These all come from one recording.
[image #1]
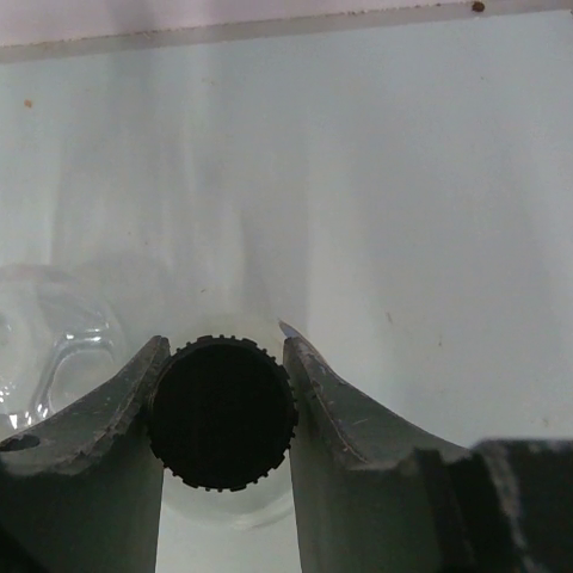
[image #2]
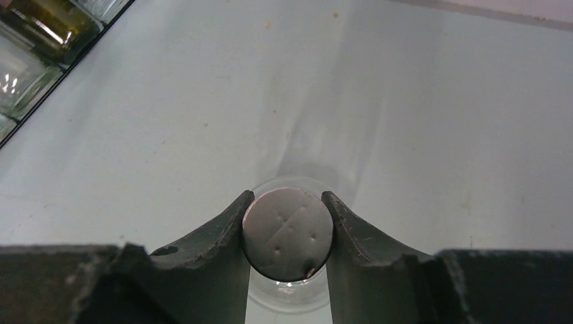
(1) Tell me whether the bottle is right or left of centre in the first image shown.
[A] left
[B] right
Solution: A
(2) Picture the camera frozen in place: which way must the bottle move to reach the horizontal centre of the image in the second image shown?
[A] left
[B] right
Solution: B
